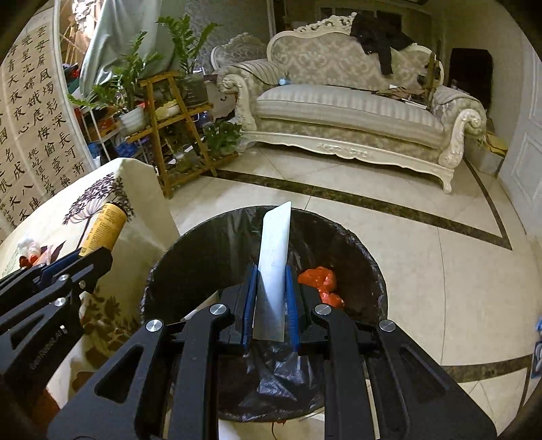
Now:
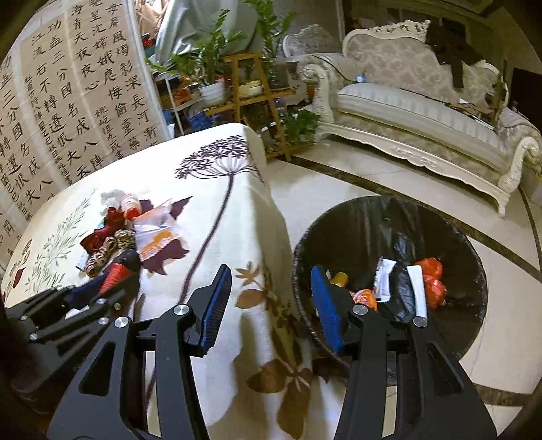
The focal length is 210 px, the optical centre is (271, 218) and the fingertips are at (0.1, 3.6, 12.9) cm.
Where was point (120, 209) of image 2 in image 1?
[27, 257]
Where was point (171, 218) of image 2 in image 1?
[48, 263]
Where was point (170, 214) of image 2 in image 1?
[50, 259]
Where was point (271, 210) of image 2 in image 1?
[130, 244]
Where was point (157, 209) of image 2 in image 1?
[43, 256]
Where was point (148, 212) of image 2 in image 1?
[38, 259]
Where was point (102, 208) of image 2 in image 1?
[19, 257]
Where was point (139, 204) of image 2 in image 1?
[38, 252]
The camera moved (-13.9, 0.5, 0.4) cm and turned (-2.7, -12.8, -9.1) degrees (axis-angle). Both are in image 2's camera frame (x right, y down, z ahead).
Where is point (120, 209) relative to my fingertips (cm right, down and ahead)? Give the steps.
Same point in image 1: (27, 257)
Lens distortion: too large to triangulate
Depth by eye ≈ 20.4 cm
Right of the camera ≈ -18.2 cm
Down from the camera ≈ -1.1 cm
Offset = (right, down, depth) - fingertips = (-18.2, -1.1, 20.4) - (0.1, 3.6, 12.9) = (-18.3, -4.7, 7.5) cm
Would the fingertips close on that exact spot? no
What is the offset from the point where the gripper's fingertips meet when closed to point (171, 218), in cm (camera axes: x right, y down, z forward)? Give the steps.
Same point in image 1: (48, 263)
Lens distortion: too large to triangulate
Depth by eye ≈ 19.3 cm
Right of the camera ≈ -10.1 cm
Down from the camera ≈ 0.0 cm
Offset = (right, down, depth) - fingertips = (-10.1, 0.0, 19.3) - (0.1, 3.6, 12.9) = (-10.2, -3.6, 6.4) cm
Would the fingertips close on that exact spot? no
